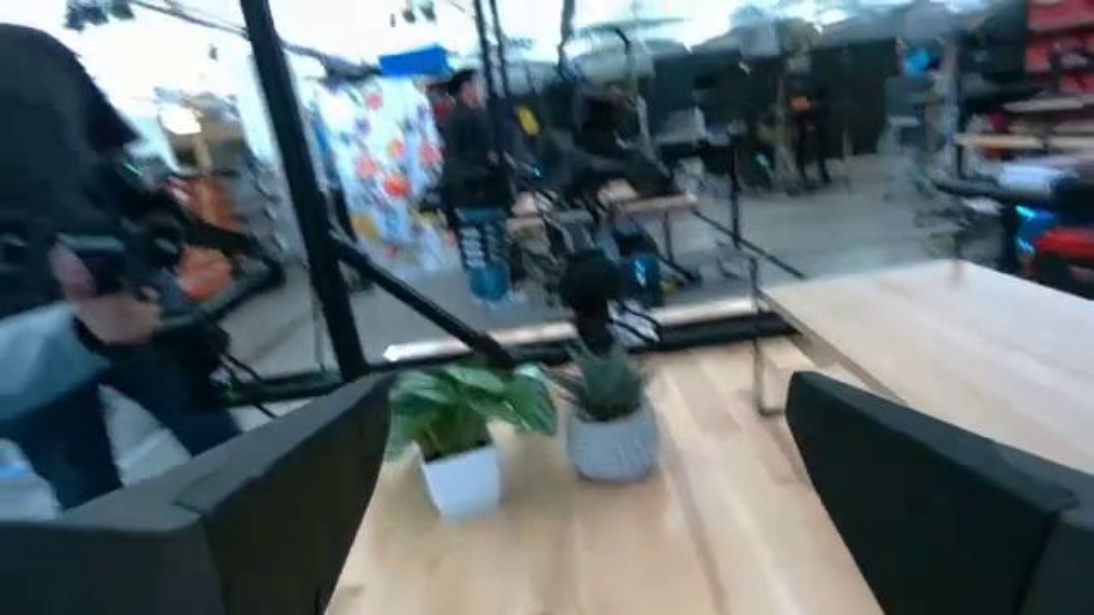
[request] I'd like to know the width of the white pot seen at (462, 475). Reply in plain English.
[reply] I'd say 6.4 centimeters.
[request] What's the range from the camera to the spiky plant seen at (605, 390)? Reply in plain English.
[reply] 53.2 centimeters or so.
